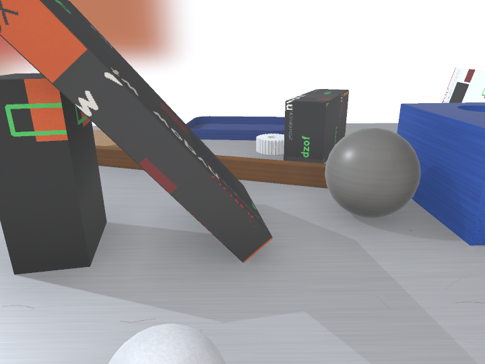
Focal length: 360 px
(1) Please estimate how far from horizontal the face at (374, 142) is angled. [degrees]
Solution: Roughly 36°
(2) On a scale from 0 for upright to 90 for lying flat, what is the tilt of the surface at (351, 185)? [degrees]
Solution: Roughly 0°
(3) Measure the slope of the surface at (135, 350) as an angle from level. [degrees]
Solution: Roughly 20°
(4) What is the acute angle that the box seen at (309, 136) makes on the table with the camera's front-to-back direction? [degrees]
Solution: Roughly 25°
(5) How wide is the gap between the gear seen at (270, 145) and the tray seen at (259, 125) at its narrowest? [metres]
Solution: Roughly 0.03 metres
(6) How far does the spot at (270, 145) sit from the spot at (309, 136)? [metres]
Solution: Roughly 0.05 metres
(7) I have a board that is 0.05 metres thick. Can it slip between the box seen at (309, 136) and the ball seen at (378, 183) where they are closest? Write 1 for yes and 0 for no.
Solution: 1
